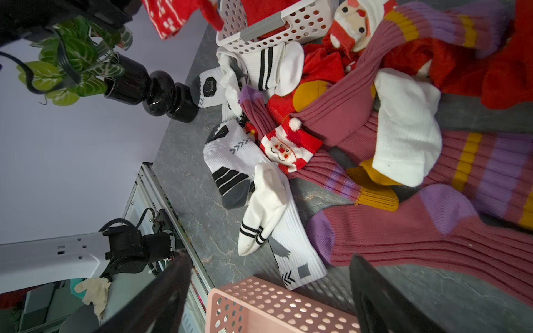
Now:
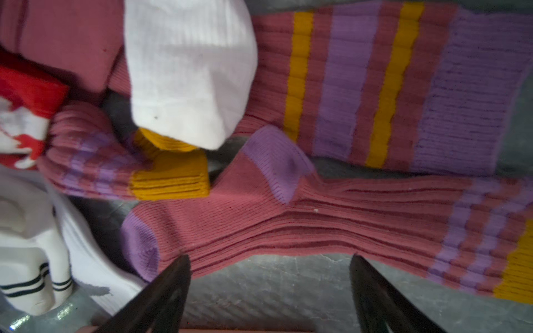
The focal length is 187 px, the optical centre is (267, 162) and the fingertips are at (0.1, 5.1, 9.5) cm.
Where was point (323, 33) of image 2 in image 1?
[488, 144]
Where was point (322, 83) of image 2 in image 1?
[484, 169]
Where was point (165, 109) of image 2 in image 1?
[394, 163]
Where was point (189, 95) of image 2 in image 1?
[411, 160]
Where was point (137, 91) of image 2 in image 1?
[380, 153]
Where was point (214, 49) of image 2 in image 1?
[422, 143]
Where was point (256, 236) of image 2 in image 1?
[414, 250]
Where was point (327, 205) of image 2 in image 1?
[480, 245]
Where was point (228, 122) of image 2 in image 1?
[423, 176]
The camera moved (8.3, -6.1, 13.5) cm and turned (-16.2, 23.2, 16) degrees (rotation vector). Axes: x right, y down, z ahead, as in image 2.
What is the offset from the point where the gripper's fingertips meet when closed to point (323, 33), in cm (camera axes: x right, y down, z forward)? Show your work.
In image 1: (488, 144)
Lens distortion: small
Corrected for the turn = (488, 144) rotated by (16.2, -23.2, -16) degrees = (356, 61)
Disparity in x = 356 - 323 = 33 px
Pixels from centre = 356 - 267 = 89 px
Depth = (focal length * move right - pixels from centre * move ahead) / disparity = (187 * 8.3 - 89 * 13.5) / 33 = (1552.1 - 1201.5) / 33 = 350.6 / 33 = 10.6 cm
Right of the camera: about 3.2 cm
Down from the camera: about -6.8 cm
Offset = (right, down, depth) - fingertips = (3.2, -6.8, 10.6) - (0.1, 5.1, 9.5) = (3.1, -11.9, 1.1) cm
If I closed now, would that point be between the fingertips? no
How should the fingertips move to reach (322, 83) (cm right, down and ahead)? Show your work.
In image 1: (484, 169)
Lens distortion: small
Corrected for the turn = (484, 169) rotated by (16.2, -23.2, -16) degrees = (355, 83)
Disparity in x = 355 - 322 = 33 px
Pixels from centre = 355 - 267 = 88 px
Depth = (focal length * move right - pixels from centre * move ahead) / disparity = (187 * 8.3 - 88 * 13.5) / 33 = (1552.1 - 1188) / 33 = 364.1 / 33 = 11.0 cm
Right of the camera: about 3.2 cm
Down from the camera: about -4.3 cm
Offset = (right, down, depth) - fingertips = (3.2, -4.3, 11.0) - (0.1, 5.1, 9.5) = (3.1, -9.4, 1.5) cm
If I closed now, would that point be between the fingertips? no
